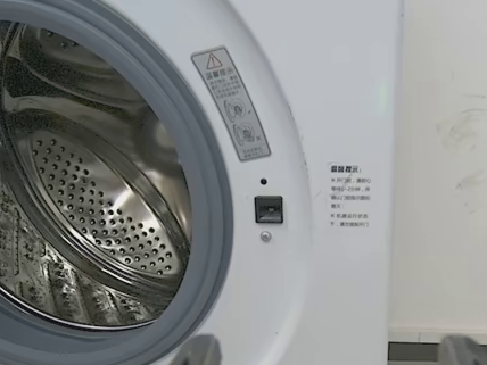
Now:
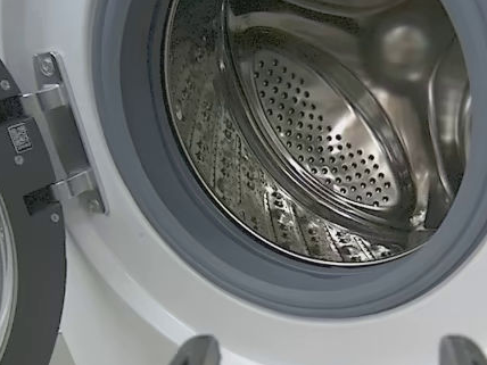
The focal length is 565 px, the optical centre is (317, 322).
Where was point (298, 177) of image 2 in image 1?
[82, 248]
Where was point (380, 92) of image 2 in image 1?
[153, 174]
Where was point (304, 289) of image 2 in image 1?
[73, 353]
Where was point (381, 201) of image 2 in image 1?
[165, 270]
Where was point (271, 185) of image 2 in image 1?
[54, 256]
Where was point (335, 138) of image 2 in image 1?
[116, 212]
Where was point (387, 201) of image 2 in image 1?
[170, 270]
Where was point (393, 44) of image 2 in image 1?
[162, 133]
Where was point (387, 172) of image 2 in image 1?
[167, 243]
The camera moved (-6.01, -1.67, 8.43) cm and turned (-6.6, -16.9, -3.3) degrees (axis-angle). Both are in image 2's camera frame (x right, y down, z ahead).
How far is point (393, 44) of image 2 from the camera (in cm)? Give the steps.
Match in image 1: (162, 133)
Lens distortion: small
Without the rotation = (162, 133) rotated by (6.6, 16.9, 3.3) degrees = (342, 61)
Parallax in x = 342 - 393 = -51 px
Pixels from centre = 342 - 317 = 25 px
Depth = (focal length · move right - pixels from centre · move ahead) / parallax = (565 · (-6.01) - 25 · 8.43) / (-51) = (-3395.65 - 210.75) / (-51) = -3606.4 / (-51) = 70.7 cm
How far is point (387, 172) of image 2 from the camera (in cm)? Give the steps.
Match in image 1: (167, 243)
Lens distortion: small
Without the rotation = (167, 243) rotated by (6.6, 16.9, 3.3) degrees = (342, 175)
Parallax in x = 342 - 387 = -45 px
Pixels from centre = 342 - 317 = 25 px
Depth = (focal length · move right - pixels from centre · move ahead) / parallax = (565 · (-6.01) - 25 · 8.43) / (-45) = (-3395.65 - 210.75) / (-45) = -3606.4 / (-45) = 80.1 cm
